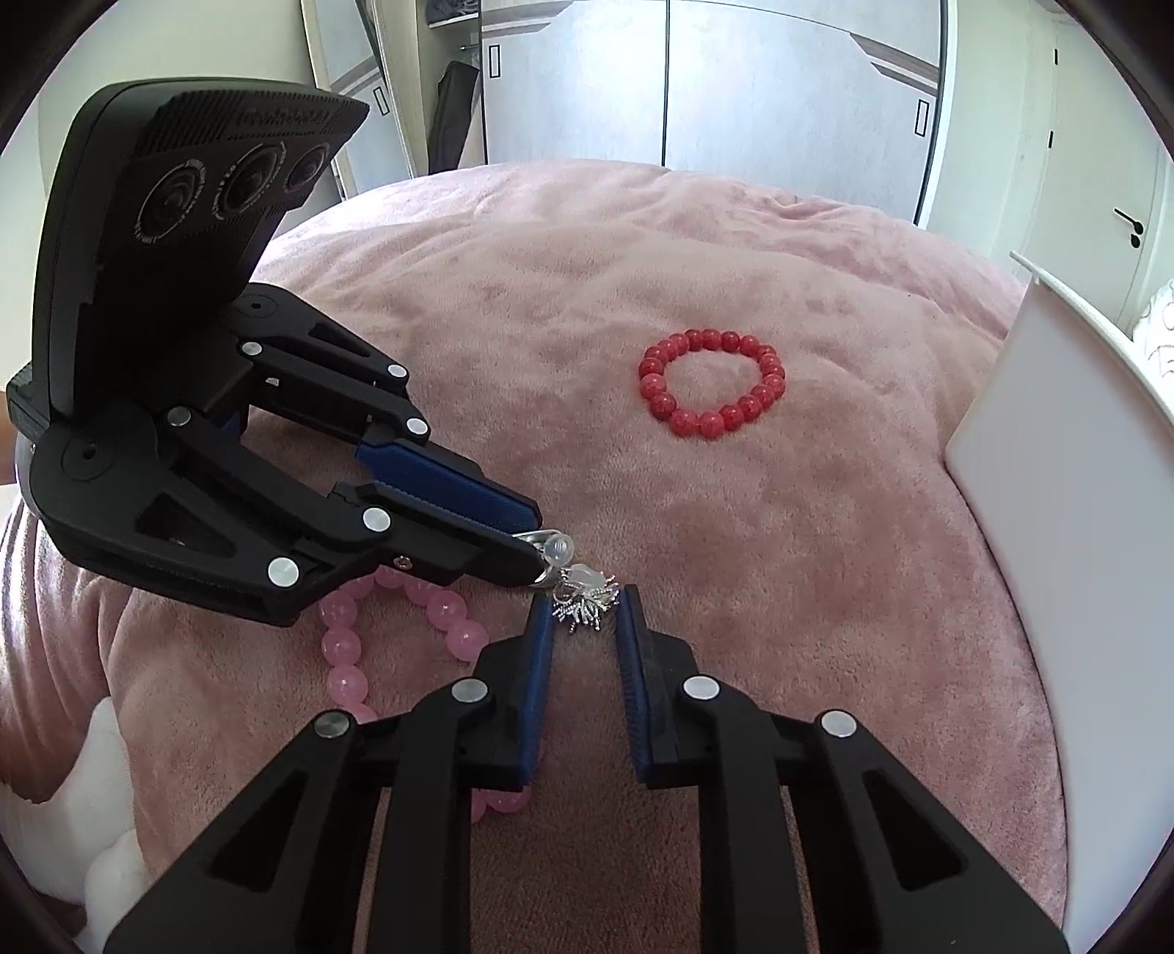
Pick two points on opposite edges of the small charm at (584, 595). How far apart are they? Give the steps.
True size ≈ 1.9 cm
Endpoints: (570, 632), (595, 571)
Apparent size = √((595 − 570)² + (632 − 571)²) = 66 px
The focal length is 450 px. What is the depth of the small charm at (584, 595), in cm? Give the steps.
Depth = focal length × true size / apparent size = 450 × 1.9 / 66 = 13.0 cm
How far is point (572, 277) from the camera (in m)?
0.228
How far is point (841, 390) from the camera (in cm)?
17.4
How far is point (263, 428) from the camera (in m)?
0.151
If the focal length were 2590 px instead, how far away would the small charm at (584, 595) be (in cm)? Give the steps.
Depth = focal length × true size / apparent size = 2590 × 1.9 / 66 = 74.6 cm
